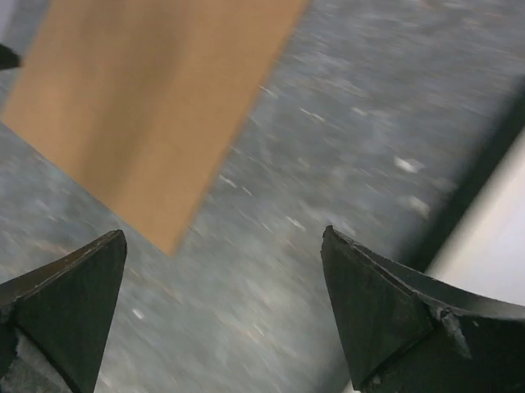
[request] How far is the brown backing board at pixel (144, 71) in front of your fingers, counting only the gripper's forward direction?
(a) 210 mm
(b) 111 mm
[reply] (a)
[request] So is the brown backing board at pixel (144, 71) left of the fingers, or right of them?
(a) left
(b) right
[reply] (a)
